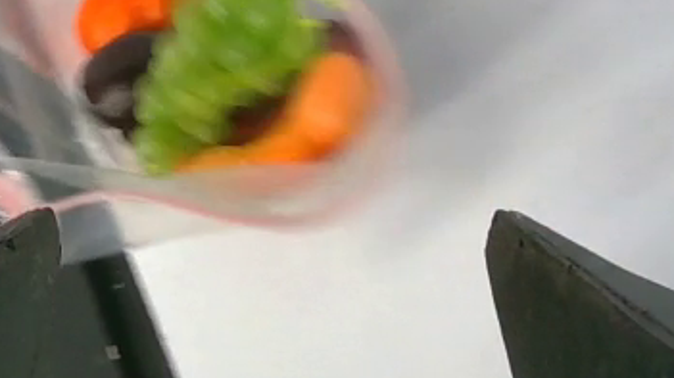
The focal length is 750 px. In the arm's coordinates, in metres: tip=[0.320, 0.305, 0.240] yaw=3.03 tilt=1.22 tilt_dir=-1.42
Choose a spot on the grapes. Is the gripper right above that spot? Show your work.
Grapes: pixel (223, 48)
Going straight down, the gripper lands at: (580, 277)
Offset right in the image ≈ -0.101 m
Offset up in the image ≈ 0.091 m
Image right, in the arm's axes = (cos(yaw), sin(yaw)) = (cos(3.03), sin(3.03)) = (-0.994, 0.111)
Image up, in the arm's axes = (-sin(yaw), cos(yaw)) = (-0.111, -0.994)
Move = offset right · image right + offset up · image up = -0.101 · (-0.994, 0.111) + 0.091 · (-0.111, -0.994) = (0.090, -0.102) m
Goal = tip + move = (0.320, 0.305) + (0.090, -0.102) = (0.410, 0.203) m
Length of the move = √(0.090² + (-0.102)²) = 0.136 m
Lined up (within 0.02 m)? 0.136 ≥ 0.02, so no
